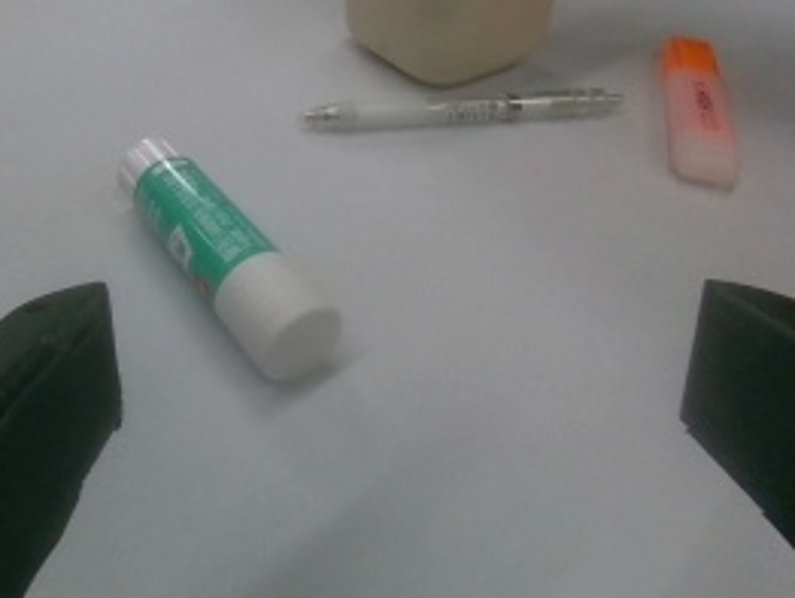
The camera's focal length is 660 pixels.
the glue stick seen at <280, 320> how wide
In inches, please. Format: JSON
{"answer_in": 1.0}
